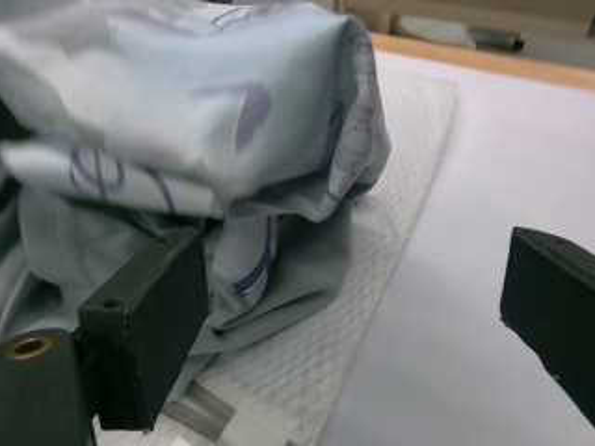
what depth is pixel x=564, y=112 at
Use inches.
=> 12.5in
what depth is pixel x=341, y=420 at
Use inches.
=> 6.2in
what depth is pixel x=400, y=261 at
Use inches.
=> 8.4in
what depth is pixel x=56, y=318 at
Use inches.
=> 7.6in
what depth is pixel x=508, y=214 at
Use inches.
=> 9.3in
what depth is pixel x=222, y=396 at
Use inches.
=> 6.5in
